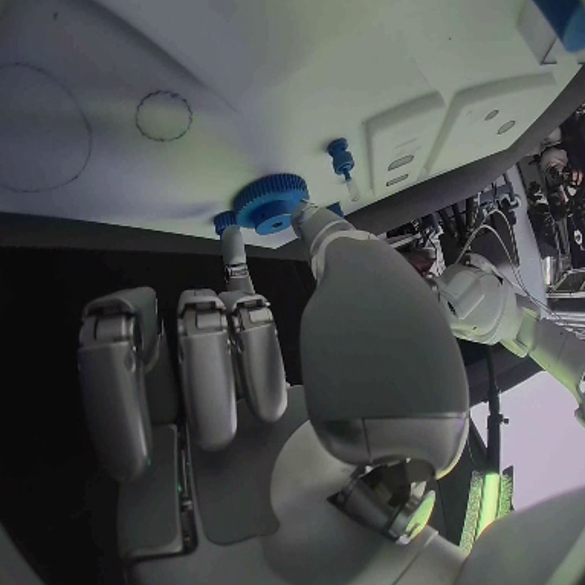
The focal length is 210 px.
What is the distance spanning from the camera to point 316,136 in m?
0.11

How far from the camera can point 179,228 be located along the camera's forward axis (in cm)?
15.6

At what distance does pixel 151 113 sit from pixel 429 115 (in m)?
0.15

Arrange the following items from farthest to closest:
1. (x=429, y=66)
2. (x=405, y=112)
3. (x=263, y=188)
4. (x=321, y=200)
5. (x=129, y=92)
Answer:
1. (x=321, y=200)
2. (x=263, y=188)
3. (x=405, y=112)
4. (x=429, y=66)
5. (x=129, y=92)

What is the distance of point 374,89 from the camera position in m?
0.08

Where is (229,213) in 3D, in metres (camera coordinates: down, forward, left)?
(-0.052, 0.160, 0.052)

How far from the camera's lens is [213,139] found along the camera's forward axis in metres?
0.08

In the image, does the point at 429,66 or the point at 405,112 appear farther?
the point at 405,112

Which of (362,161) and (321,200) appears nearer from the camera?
(362,161)

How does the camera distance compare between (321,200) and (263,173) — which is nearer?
(263,173)

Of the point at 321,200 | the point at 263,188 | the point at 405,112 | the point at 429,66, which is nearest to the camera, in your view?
the point at 429,66

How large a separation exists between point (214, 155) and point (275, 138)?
0.03m

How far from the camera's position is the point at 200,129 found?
0.246ft

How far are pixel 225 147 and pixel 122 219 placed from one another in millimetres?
86

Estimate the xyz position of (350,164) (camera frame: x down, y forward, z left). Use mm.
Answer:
(-66, 119, -38)

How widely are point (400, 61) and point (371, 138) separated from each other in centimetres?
4.8

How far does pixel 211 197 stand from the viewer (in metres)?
0.13

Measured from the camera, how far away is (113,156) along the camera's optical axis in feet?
0.21

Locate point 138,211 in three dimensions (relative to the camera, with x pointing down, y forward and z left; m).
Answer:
(-0.041, 0.110, 0.103)

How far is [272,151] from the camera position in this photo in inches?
4.31

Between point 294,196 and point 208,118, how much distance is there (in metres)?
0.09

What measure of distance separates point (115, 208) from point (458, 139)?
26.6 centimetres

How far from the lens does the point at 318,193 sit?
7.28 inches
